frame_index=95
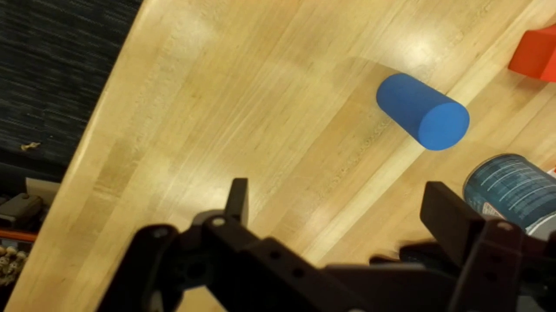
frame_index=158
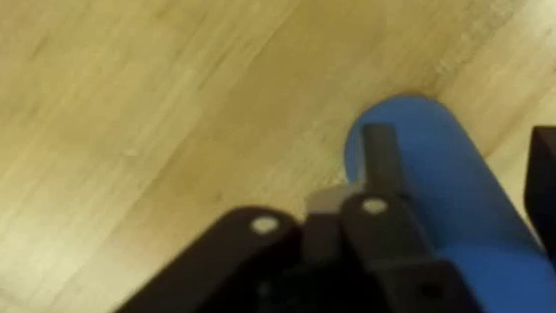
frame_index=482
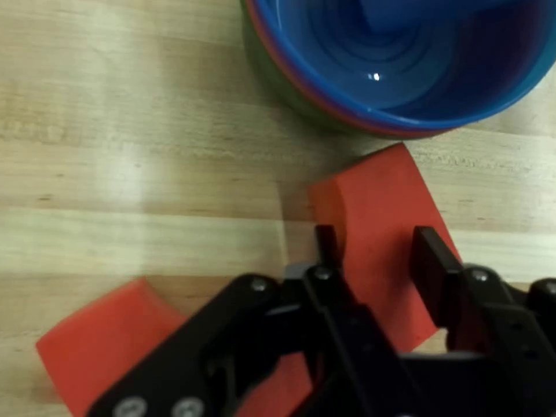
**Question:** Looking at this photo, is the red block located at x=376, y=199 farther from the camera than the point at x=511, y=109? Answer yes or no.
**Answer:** no

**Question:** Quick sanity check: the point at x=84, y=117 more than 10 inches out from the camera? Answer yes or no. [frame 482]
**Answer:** no

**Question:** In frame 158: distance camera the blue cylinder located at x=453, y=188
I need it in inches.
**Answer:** 6.2 inches or so.

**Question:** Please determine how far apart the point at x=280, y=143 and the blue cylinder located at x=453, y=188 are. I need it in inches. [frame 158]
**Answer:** I get 2.8 inches.

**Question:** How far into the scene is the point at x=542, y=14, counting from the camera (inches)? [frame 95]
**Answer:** About 10.5 inches.

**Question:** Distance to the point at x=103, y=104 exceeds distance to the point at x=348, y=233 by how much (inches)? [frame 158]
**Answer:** That's about 3.6 inches.

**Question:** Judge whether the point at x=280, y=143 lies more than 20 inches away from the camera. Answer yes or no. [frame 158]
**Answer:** no

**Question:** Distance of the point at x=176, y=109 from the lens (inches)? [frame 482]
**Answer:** 7.4 inches or so.

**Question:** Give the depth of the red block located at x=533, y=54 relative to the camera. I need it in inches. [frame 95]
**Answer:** Roughly 10.3 inches from the viewpoint.

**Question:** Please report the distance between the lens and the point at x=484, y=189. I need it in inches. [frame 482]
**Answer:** Maybe 8.6 inches.

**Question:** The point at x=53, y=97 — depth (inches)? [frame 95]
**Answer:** The depth is 46.0 inches.

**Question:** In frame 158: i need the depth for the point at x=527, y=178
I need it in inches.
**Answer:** It's 6.8 inches away.

